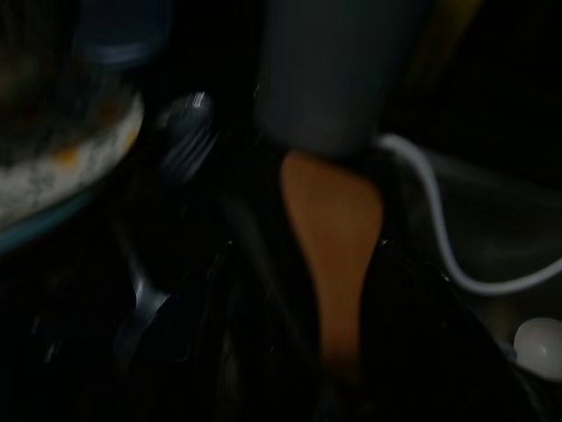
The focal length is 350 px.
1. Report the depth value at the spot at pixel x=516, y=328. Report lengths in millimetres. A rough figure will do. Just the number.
479
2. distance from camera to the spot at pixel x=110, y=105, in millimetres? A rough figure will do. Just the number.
232
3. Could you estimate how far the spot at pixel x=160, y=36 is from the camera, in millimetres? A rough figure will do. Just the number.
358
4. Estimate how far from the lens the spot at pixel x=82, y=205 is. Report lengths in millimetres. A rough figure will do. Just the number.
191
